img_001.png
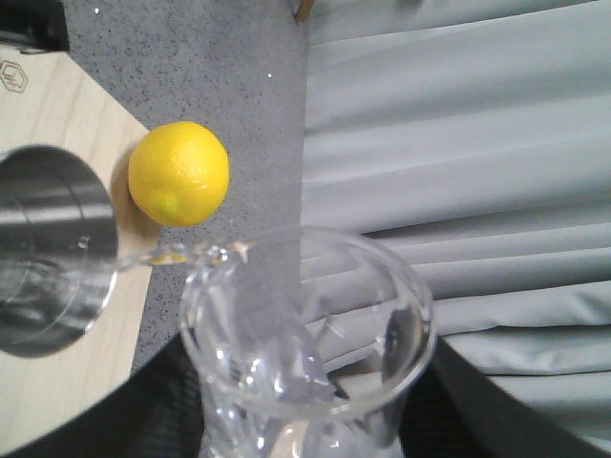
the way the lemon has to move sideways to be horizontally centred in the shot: right.
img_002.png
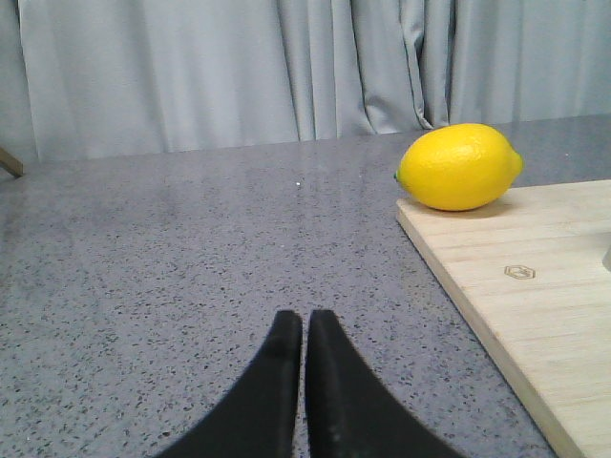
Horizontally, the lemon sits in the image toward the right.
